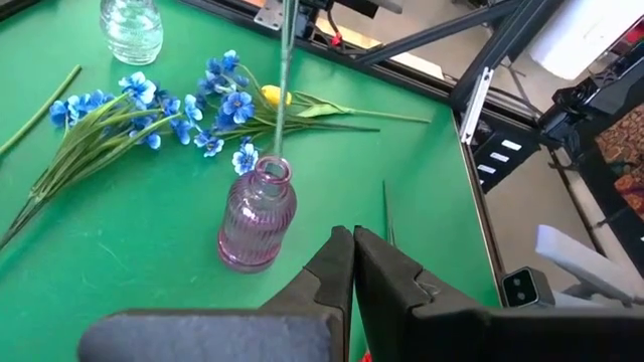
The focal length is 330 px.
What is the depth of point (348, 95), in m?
0.60
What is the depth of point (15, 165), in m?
0.31
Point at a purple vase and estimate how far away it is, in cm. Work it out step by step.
Pixel: (263, 201)
Edge pixels: (226, 205), (290, 222)
Size in the image = √((290 - 226)² + (222 - 205)²) = 66 px
Physical size ≈ 5.6 cm
Depth = focal length · physical size / size in the image = 330 · 5.6 / 66 = 28.0 cm
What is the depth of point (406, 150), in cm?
55.3
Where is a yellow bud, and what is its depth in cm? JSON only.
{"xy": [272, 91], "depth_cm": 48.0}
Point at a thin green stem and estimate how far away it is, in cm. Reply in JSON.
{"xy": [54, 97], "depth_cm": 37.6}
